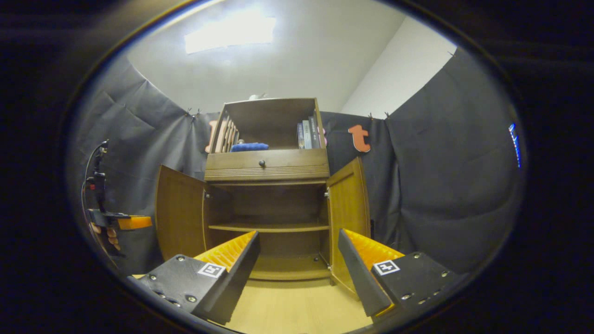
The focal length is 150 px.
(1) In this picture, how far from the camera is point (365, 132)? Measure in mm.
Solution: 1240
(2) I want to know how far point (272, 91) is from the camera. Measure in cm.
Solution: 229.7
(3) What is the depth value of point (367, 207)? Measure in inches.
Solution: 12.5
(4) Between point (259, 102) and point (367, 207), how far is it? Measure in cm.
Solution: 91.3
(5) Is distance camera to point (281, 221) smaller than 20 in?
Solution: no
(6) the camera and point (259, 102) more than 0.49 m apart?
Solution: yes
